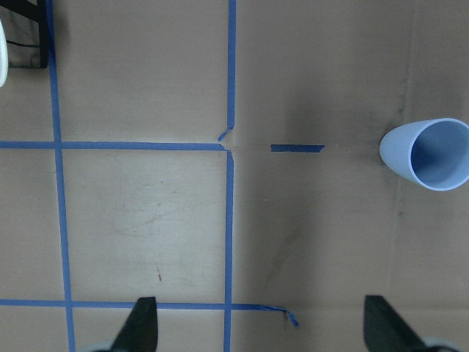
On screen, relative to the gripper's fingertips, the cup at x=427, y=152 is higher.
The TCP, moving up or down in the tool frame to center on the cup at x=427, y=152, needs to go 6.0 cm up.
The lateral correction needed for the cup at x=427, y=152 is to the right.
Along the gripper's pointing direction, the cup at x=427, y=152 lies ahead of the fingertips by 29.8 cm.
